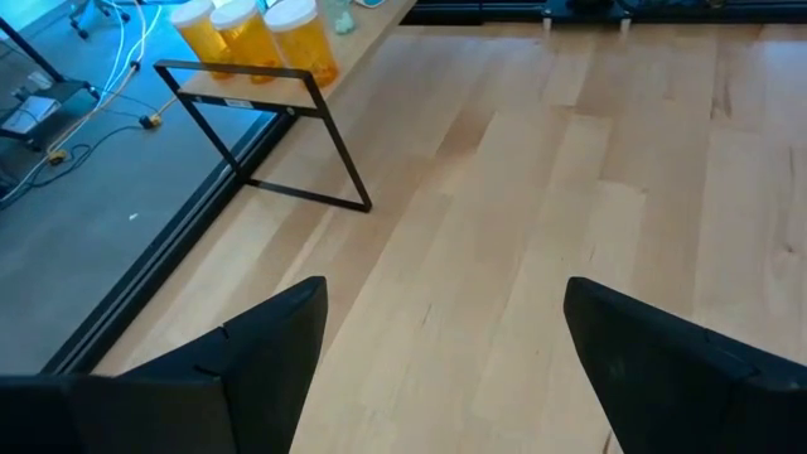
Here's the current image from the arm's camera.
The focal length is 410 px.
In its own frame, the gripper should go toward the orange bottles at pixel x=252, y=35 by 154mm left and 97mm up.
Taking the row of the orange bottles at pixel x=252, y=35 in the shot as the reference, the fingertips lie below it.
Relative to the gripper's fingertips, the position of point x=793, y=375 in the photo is lower.
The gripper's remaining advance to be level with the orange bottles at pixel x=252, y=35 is 316mm.
